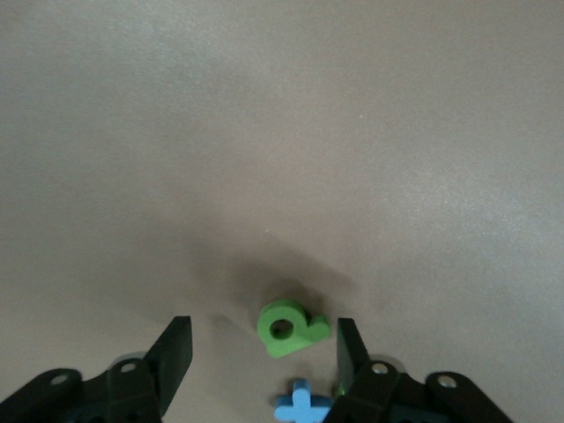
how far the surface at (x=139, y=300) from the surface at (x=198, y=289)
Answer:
1.2 inches
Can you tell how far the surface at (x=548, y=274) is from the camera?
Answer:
6.1 inches
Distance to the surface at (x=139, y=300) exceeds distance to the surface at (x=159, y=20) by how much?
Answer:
0.9 inches
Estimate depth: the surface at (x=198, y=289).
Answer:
6.6 inches
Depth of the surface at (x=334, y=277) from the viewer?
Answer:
6.4 inches
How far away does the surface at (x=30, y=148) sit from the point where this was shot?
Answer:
6.3 inches
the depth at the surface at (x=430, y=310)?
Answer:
6.4 inches
